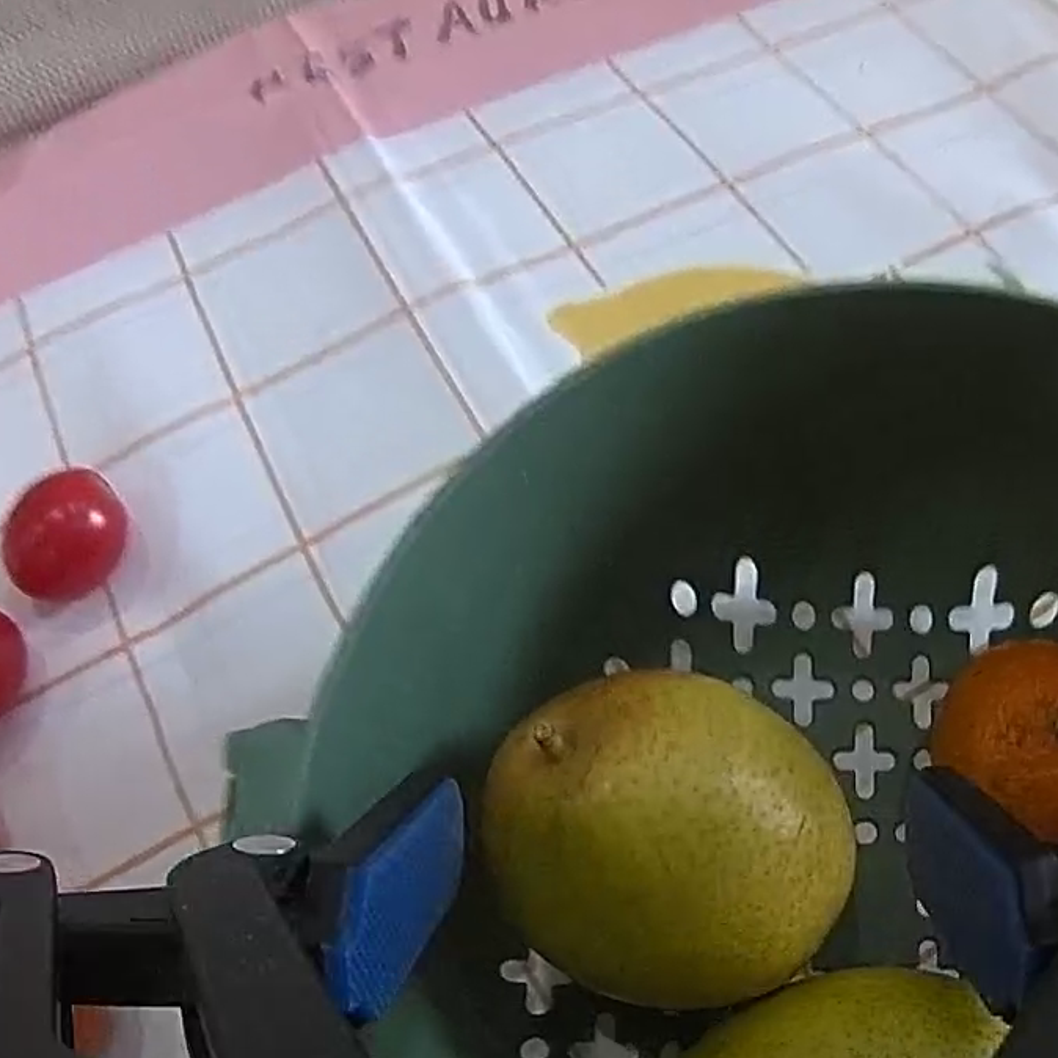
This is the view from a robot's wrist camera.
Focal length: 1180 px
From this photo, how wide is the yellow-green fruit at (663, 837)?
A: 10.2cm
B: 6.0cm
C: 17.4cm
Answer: B
